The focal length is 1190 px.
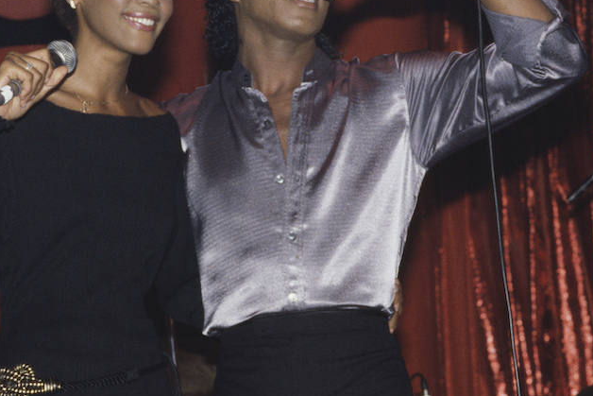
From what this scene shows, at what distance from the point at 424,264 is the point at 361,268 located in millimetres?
2431

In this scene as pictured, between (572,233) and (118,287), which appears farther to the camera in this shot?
(572,233)

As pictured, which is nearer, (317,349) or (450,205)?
(317,349)

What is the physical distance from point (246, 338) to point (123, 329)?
32cm

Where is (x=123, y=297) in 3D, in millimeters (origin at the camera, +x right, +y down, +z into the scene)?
(-331, 189, 2266)

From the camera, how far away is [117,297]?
2255 mm

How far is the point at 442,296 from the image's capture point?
5053 millimetres

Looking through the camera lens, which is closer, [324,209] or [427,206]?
[324,209]

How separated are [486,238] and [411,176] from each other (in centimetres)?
243

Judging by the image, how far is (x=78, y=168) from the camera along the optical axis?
232 centimetres

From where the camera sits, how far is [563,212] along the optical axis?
15.8ft

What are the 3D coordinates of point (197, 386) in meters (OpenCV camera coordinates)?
(-0.34, 0.64, 4.08)

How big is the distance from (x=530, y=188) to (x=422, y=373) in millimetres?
885

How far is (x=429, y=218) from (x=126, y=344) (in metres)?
3.00

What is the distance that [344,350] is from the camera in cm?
238

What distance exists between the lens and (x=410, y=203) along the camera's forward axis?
2.60 metres

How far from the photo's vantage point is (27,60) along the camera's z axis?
7.13ft

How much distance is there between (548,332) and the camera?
482cm

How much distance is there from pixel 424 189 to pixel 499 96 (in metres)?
2.45

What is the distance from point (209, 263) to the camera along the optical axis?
2555mm

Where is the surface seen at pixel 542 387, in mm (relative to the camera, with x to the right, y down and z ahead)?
(972, 746, 4812)
